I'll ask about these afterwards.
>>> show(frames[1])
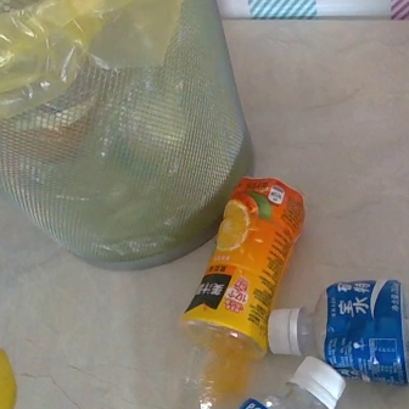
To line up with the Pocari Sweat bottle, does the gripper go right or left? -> Right
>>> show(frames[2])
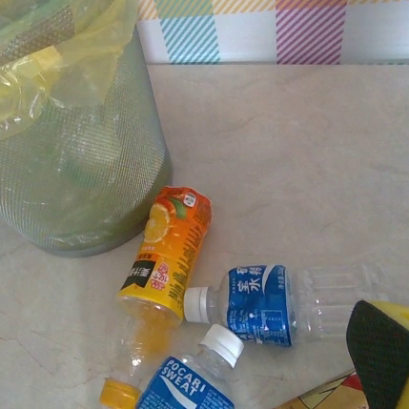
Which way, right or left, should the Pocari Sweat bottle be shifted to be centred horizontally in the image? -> Left
